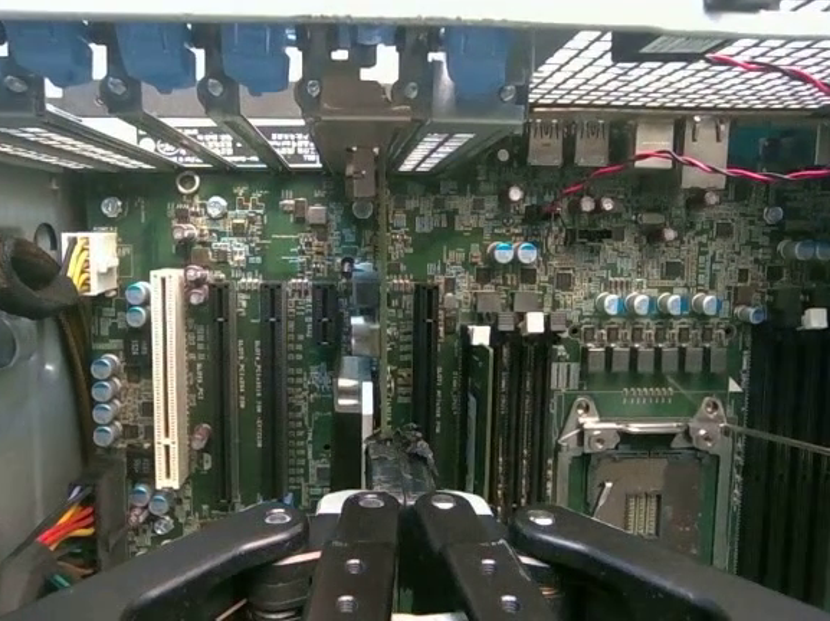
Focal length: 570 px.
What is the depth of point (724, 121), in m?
0.20
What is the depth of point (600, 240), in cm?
23.0
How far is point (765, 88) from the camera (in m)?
0.17
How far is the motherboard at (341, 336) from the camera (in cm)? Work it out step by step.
Real span: about 27.5 cm
Opposite edges: (93, 330), (752, 346)
Apparent span = sqrt((752 - 93)^2 + (346 - 330)^2) = 659 px
Distance from the camera = focal length * real span / apparent span = 570 * 27.5 / 659 = 23.8 cm
